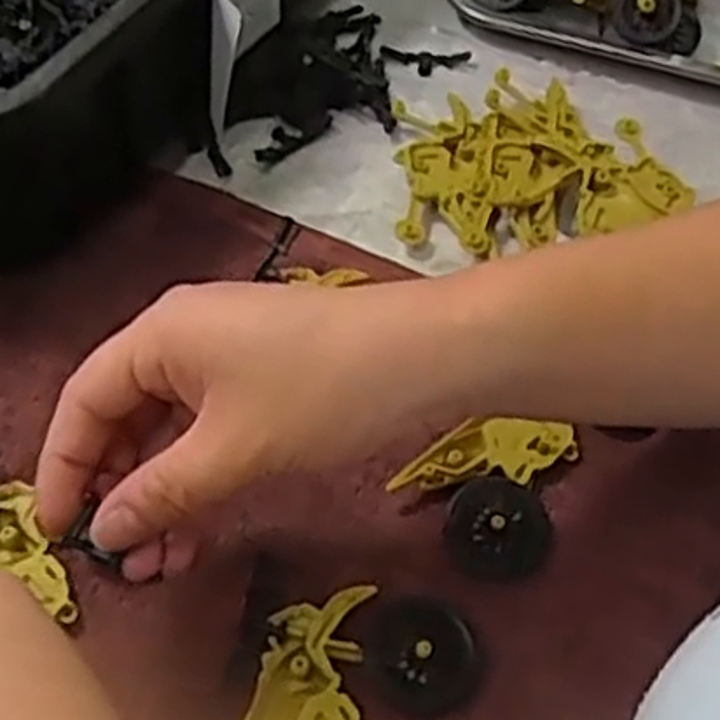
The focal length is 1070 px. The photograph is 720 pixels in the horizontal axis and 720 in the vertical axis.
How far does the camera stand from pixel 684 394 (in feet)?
1.14

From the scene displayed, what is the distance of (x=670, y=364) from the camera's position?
0.34 metres

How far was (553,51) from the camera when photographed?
1.929 feet

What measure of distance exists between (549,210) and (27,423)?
0.25m

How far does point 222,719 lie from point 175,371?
0.13m

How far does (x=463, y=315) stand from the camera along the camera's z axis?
12.20 inches

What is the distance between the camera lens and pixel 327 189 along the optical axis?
1.742 ft

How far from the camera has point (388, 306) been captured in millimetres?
309

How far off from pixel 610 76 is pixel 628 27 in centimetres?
2.9

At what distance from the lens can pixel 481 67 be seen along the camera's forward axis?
1.935 ft

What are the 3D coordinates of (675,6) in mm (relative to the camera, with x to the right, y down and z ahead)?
(176, -198, 580)

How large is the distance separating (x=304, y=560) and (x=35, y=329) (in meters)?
0.16

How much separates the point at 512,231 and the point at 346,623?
0.21m

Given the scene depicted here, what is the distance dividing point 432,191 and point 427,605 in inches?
8.27

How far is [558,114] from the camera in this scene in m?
0.53

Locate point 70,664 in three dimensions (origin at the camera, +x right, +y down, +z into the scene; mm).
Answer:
(-73, 77, 285)

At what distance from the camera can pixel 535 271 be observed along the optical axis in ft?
1.06

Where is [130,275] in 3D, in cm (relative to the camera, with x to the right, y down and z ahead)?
(-9.6, -3.6, 46.3)
